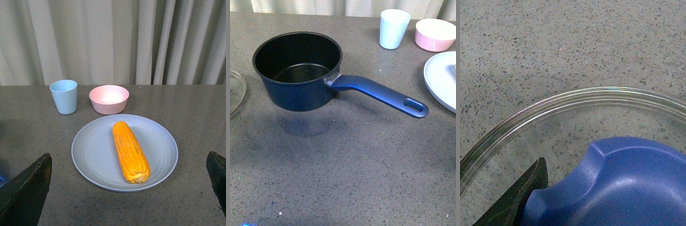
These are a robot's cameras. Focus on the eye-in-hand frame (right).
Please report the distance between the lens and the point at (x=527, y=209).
about 7 cm
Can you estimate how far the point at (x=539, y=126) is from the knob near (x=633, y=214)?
about 10 cm
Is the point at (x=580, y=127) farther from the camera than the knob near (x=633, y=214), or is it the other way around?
the point at (x=580, y=127)
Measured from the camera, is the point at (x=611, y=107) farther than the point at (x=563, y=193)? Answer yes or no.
yes
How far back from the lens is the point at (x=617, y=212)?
about 8 cm
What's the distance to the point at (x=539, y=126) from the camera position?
about 17 cm
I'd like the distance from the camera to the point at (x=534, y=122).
about 14 cm
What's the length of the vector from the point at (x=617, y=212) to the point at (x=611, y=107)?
about 10 cm
